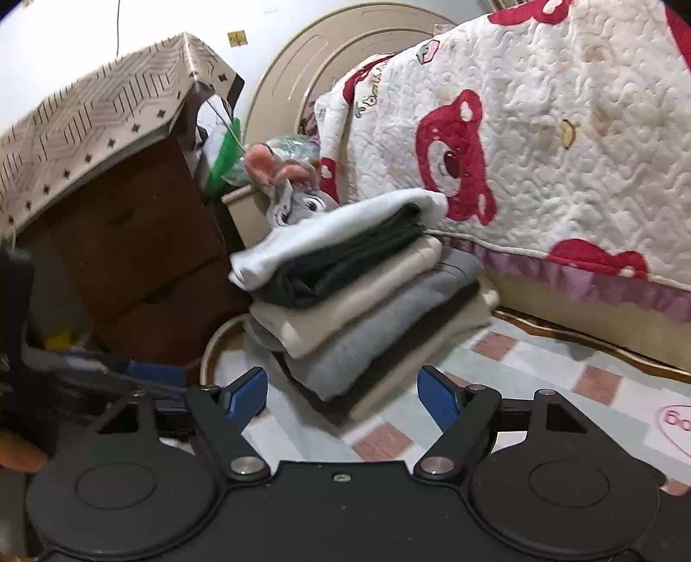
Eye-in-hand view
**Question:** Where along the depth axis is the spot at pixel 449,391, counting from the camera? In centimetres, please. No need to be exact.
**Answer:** 10 cm

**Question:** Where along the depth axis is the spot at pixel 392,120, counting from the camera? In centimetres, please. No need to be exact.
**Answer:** 64 cm

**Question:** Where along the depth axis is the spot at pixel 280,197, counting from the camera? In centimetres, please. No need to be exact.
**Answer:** 78 cm

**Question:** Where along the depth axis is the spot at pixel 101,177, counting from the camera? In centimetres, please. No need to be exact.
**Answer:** 48 cm

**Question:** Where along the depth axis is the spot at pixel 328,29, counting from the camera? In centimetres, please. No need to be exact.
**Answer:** 100 cm

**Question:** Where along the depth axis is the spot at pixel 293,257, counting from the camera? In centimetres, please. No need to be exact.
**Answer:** 39 cm

